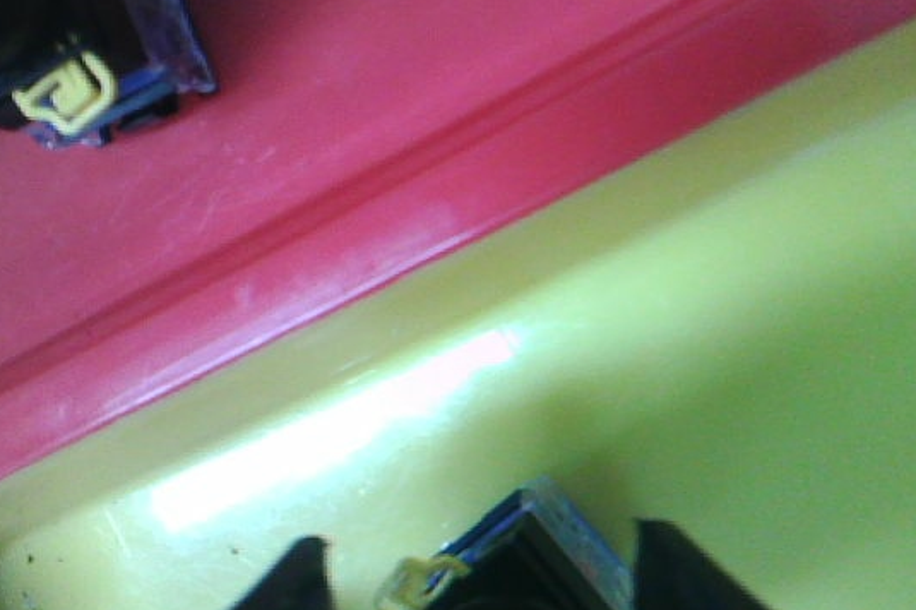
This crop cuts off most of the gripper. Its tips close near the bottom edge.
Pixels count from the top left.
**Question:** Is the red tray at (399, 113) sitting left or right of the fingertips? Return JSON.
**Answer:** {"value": "left"}

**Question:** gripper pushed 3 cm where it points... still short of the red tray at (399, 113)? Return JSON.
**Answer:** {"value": true}

